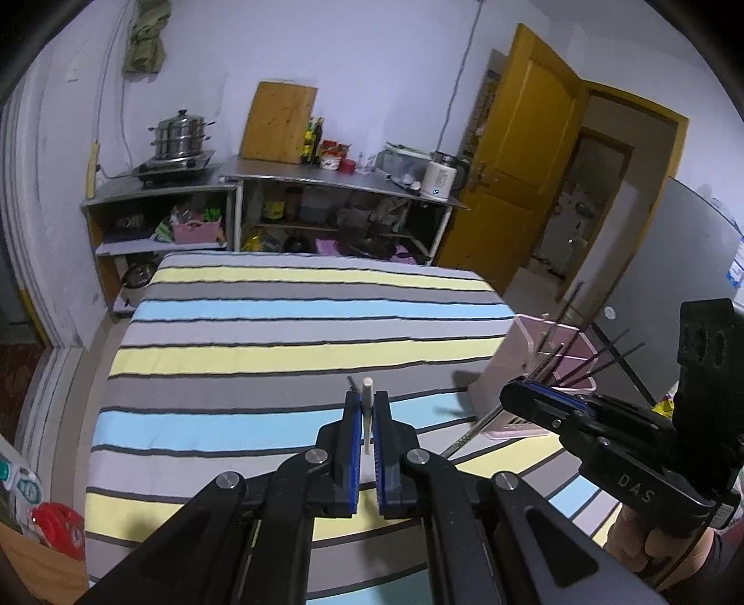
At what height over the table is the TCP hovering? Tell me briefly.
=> I'd estimate 0.183 m.
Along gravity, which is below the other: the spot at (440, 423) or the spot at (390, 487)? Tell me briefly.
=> It's the spot at (440, 423).
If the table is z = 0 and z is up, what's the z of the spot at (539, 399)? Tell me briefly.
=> Its height is 0.196 m.
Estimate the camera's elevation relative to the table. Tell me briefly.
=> The camera is at 0.292 m.
